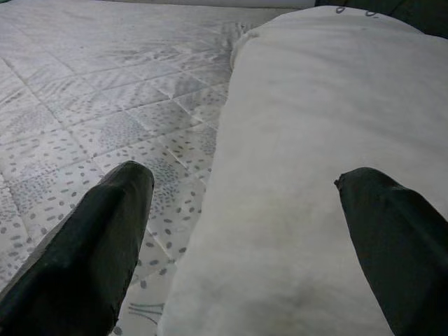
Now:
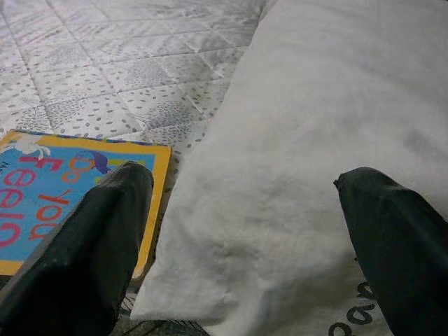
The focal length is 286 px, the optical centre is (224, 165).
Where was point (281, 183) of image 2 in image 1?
[307, 290]
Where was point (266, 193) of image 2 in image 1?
[291, 304]
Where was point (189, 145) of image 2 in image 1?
[179, 210]
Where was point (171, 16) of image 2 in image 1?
[140, 61]
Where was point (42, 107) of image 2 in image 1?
[7, 189]
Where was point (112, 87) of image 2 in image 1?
[85, 151]
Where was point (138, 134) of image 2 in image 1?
hidden
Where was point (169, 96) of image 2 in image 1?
[148, 154]
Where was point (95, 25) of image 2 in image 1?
[60, 82]
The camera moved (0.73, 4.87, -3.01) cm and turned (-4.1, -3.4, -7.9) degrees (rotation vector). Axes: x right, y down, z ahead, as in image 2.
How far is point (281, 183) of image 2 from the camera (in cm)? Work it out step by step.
In image 1: (307, 290)
Lens distortion: small
Corrected for the turn = (307, 290) rotated by (4.1, 3.4, 7.9) degrees = (306, 279)
Parallax in y = 279 − 183 = 96 px
Pixels from centre = 279 − 165 = 114 px
Depth = (focal length × move down − pixels from centre × move ahead) / parallax = (286 × 4.87 − 114 × (-3.01)) / 96 = (1392.82 − (-343.14)) / 96 = 1735.96 / 96 = 18.1 cm
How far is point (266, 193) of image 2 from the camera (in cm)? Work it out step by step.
In image 1: (291, 304)
Lens distortion: small
Corrected for the turn = (291, 304) rotated by (4.1, 3.4, 7.9) degrees = (289, 290)
Parallax in y = 290 − 193 = 97 px
Pixels from centre = 290 − 165 = 125 px
Depth = (focal length × move down − pixels from centre × move ahead) / parallax = (286 × 4.87 − 125 × (-3.01)) / 97 = (1392.82 − (-376.25)) / 97 = 1769.07 / 97 = 18.2 cm
